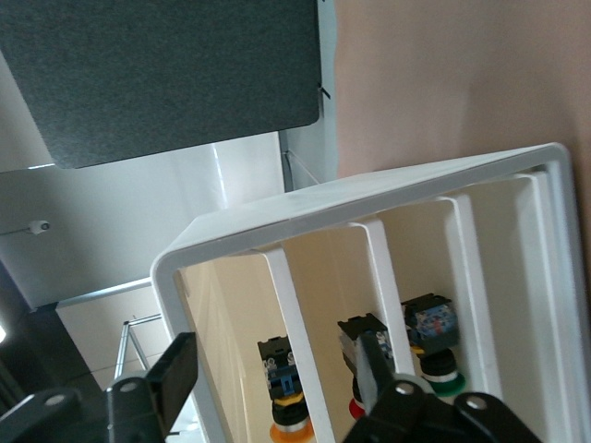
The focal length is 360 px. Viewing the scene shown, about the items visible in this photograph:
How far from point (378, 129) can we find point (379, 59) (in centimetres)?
9.6

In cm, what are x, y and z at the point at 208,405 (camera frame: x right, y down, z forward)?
(-5.4, 10.8, 21.2)

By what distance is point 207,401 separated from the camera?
0.212 metres

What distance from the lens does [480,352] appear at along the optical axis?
0.265 m

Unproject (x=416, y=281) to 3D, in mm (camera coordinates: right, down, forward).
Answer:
(103, 50, 313)

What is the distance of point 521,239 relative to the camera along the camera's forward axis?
28.2cm

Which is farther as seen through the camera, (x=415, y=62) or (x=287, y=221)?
(x=415, y=62)

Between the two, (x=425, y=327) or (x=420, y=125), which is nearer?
(x=425, y=327)

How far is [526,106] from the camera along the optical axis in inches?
11.21

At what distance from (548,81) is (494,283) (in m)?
0.164

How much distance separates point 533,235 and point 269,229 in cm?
20.7

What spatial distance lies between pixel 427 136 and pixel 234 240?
0.307m

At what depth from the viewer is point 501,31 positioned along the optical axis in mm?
291

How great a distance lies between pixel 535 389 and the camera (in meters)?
0.308

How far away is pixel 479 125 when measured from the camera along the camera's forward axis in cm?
33.6

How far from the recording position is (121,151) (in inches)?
99.15

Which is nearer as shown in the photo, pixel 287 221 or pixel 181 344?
pixel 181 344
